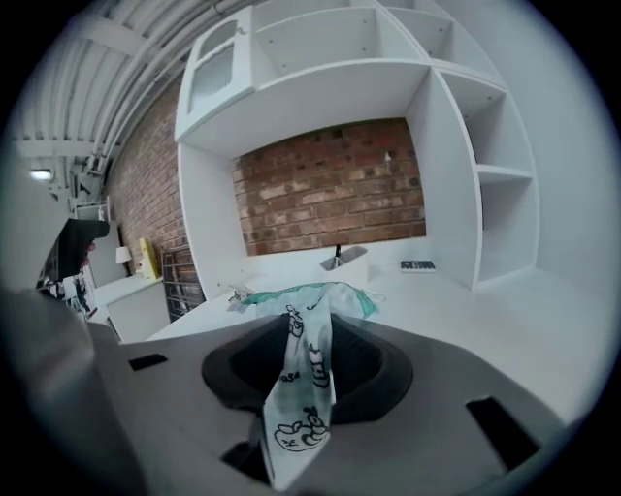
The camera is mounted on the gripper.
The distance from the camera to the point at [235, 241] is 21.2 inches.
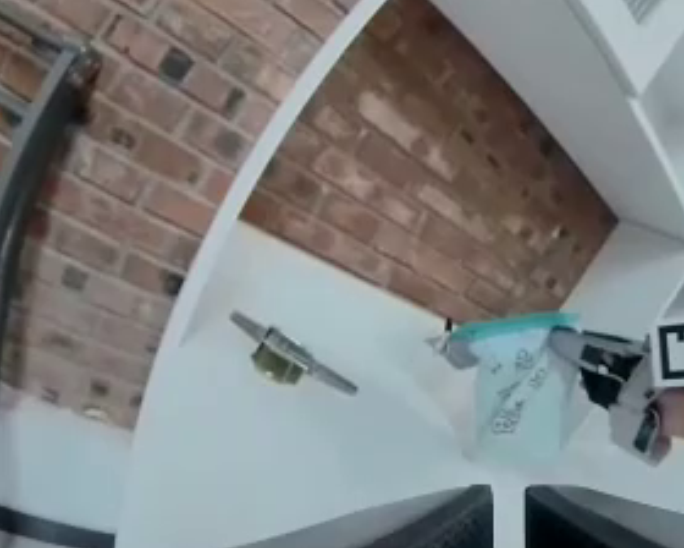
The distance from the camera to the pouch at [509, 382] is 14.6 inches.
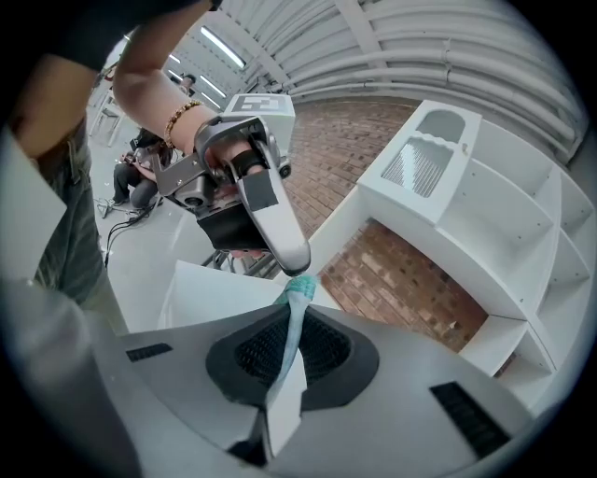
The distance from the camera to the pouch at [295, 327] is 3.5 inches.
